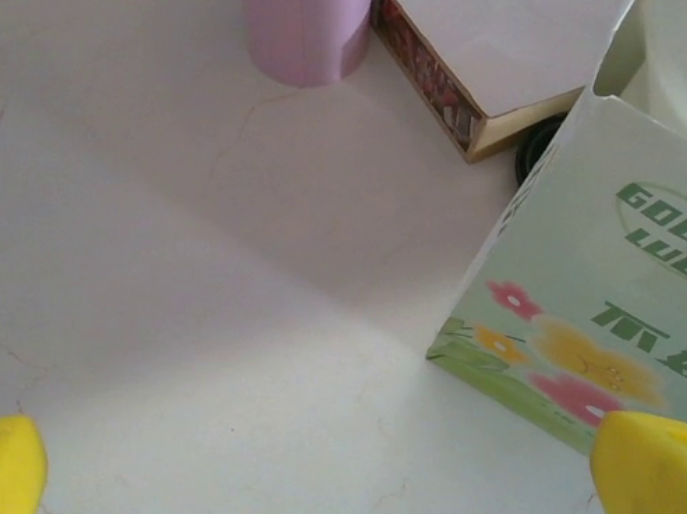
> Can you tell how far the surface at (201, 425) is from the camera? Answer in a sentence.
The image puts the surface at (201, 425) at a depth of 0.339 meters.
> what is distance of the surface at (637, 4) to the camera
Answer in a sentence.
The range from the camera to the surface at (637, 4) is 0.140 meters.
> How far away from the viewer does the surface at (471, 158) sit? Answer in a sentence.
Seen from the camera, the surface at (471, 158) lies at a depth of 0.414 meters.
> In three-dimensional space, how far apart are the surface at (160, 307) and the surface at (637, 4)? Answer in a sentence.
A string stretched from the surface at (160, 307) to the surface at (637, 4) would measure 0.318 meters.
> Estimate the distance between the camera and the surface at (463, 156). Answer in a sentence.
The surface at (463, 156) has a depth from the camera of 0.425 meters.
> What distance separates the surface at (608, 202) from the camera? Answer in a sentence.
From where the picture was taken, the surface at (608, 202) is about 0.143 meters away.
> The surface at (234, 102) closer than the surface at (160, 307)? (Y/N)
N
